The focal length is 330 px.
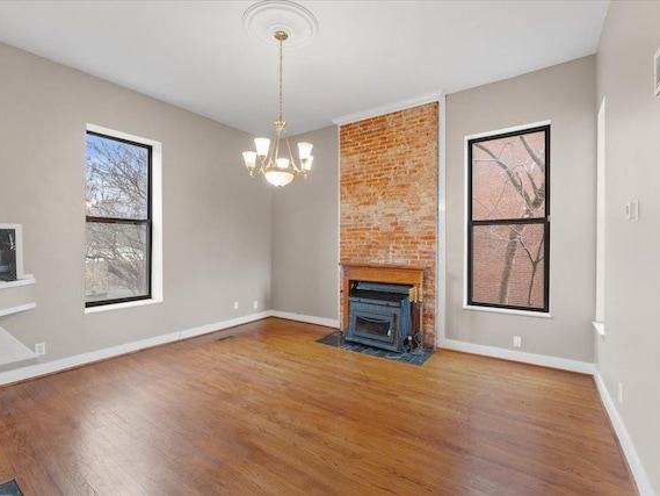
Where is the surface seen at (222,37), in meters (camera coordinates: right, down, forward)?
(-0.98, -1.91, 2.99)

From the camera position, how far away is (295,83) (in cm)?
387

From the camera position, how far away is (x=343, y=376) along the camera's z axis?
3.34 metres

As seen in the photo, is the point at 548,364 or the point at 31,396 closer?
the point at 31,396

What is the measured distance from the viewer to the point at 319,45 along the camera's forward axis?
123 inches

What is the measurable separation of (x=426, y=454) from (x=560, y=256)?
8.52 feet

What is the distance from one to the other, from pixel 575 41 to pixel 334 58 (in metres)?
2.24

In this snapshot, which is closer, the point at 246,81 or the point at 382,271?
the point at 246,81

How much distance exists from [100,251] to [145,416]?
2275 millimetres

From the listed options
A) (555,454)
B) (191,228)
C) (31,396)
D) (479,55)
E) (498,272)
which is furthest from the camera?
(191,228)

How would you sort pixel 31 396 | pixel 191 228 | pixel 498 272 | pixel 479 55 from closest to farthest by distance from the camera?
1. pixel 31 396
2. pixel 479 55
3. pixel 498 272
4. pixel 191 228

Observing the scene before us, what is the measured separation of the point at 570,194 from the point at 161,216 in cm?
474

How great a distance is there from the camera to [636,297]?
1.95 meters

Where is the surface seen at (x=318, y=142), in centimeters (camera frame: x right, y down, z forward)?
(-19, -171, 538)

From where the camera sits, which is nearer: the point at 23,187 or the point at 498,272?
the point at 23,187

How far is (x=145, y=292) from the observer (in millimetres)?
4333

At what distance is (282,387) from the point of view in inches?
121

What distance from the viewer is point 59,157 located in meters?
3.38

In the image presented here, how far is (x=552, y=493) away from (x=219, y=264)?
4.49 metres

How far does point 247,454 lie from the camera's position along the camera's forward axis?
208cm

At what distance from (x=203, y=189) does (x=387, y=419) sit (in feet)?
12.8

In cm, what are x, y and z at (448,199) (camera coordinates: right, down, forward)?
(148, -61, 420)

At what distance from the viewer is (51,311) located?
10.9ft
